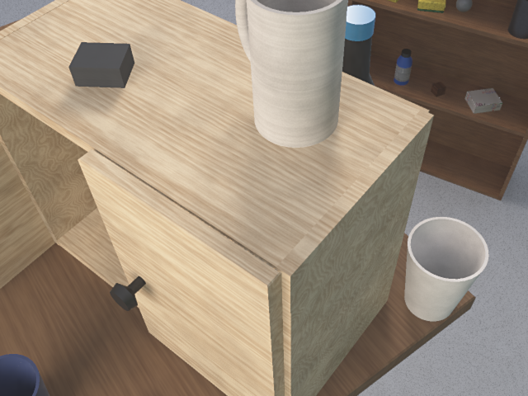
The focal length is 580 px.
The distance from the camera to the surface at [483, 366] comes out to 1.57 m.
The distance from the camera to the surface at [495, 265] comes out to 1.77 m.
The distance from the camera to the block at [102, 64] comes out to 0.47 m.
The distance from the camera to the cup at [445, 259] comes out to 0.64 m.
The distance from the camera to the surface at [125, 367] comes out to 0.62 m.
